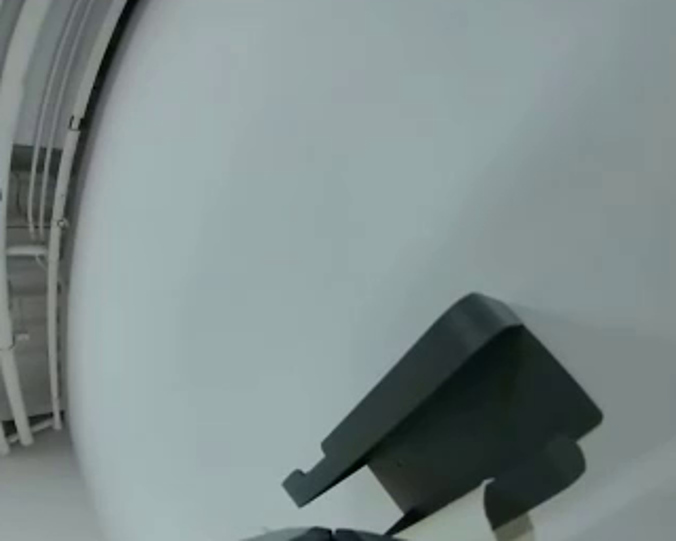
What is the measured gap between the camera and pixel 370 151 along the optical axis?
0.304 m

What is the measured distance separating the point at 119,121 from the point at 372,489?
114.4 centimetres

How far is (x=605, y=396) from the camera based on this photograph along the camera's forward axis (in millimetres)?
164

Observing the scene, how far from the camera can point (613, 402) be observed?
0.160 meters

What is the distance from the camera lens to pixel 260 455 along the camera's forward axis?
0.355 meters

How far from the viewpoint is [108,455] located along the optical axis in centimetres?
89.3

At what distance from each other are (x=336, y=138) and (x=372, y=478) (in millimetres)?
337

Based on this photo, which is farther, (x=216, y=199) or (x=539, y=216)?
(x=216, y=199)

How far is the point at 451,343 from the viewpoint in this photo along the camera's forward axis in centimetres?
13.1

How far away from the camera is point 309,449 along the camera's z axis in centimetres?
30.8

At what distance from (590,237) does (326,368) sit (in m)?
0.247

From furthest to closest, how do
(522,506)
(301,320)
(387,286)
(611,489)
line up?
(301,320) → (387,286) → (611,489) → (522,506)

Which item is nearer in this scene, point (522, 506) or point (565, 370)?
point (522, 506)

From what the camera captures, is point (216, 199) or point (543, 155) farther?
point (216, 199)

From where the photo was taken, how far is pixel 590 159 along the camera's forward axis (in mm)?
193

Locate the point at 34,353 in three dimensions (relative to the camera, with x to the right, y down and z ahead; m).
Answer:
(-2.152, 0.426, 1.711)

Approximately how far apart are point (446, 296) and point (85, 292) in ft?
4.284

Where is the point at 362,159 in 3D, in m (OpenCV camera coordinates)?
(0.022, -0.104, 0.308)

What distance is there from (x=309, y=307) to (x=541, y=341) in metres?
0.214

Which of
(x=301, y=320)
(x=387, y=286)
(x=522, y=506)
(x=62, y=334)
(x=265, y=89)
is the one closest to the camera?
(x=522, y=506)

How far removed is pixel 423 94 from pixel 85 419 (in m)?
1.773

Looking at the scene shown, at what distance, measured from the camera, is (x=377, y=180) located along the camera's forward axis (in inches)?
11.60

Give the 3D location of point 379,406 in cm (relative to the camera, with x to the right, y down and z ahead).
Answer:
(2.1, 6.6, 14.6)
